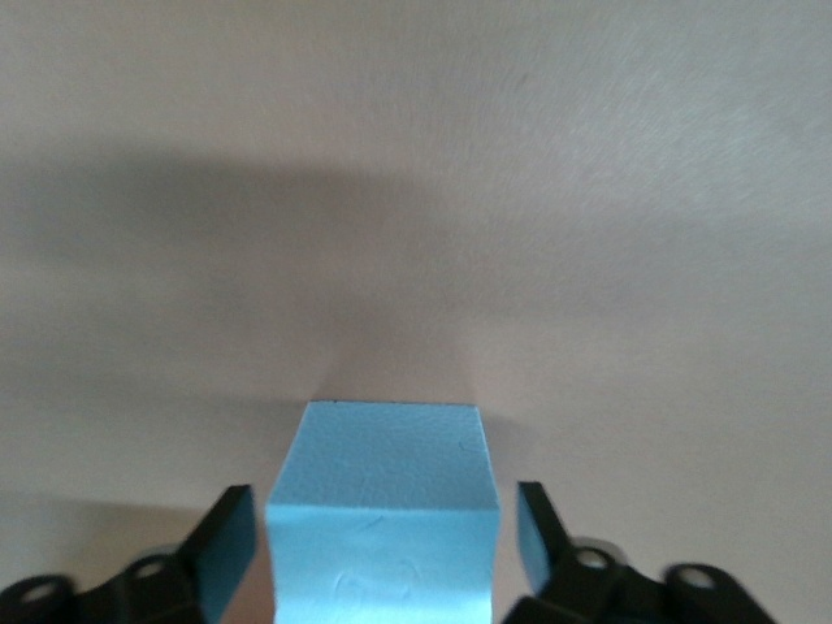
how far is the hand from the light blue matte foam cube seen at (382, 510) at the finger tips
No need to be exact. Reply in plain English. The Euclidean distance from the gripper fingertips to the light blue matte foam cube seen at (382, 510) is 4 cm.
